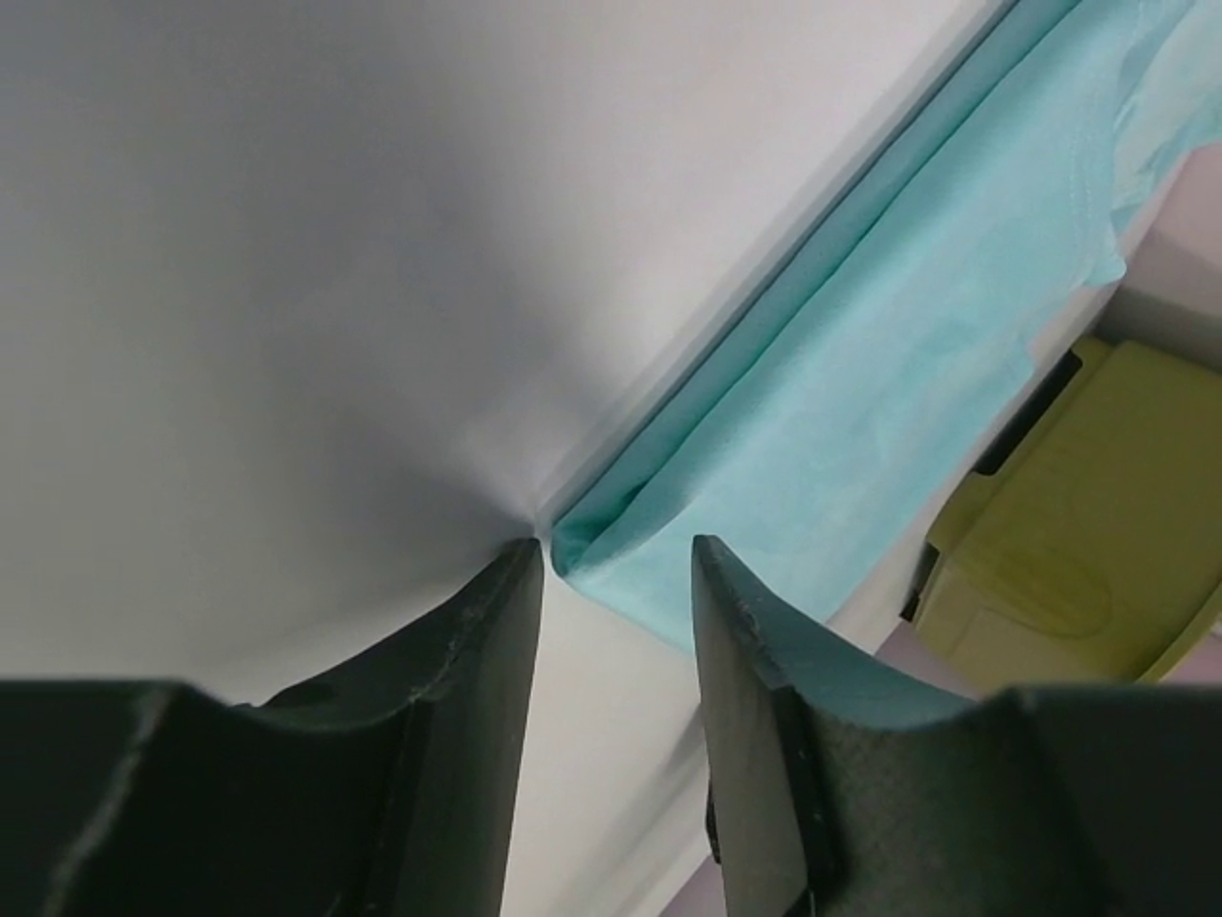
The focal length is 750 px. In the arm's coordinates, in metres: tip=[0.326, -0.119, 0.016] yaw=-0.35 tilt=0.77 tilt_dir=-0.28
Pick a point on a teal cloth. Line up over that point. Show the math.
Teal cloth: at (871, 363)
Where the gripper would land: (602, 546)
Gap right in the image ~ 0.095 m
Gap up in the image ~ -0.007 m (measured parallel to the ground, though from here the point appears above the landing spot)
Image right, in the arm's axes = (cos(yaw), sin(yaw)) = (cos(-0.35), sin(-0.35)) = (0.939, -0.343)
Image up, in the arm's axes = (-sin(yaw), cos(yaw)) = (0.343, 0.939)
Move = gap right * image right + gap up * image up = 0.095 * (0.939, -0.343) + (-0.007) * (0.343, 0.939) = (0.087, -0.039) m
Goal = tip + move = (0.326, -0.119) + (0.087, -0.039) = (0.413, -0.158) m
Length of the move = sqrt(0.087**2 + (-0.039)**2) = 0.095 m
Lined up before moving (within 0.02 m)? 0.095 >= 0.02, so no
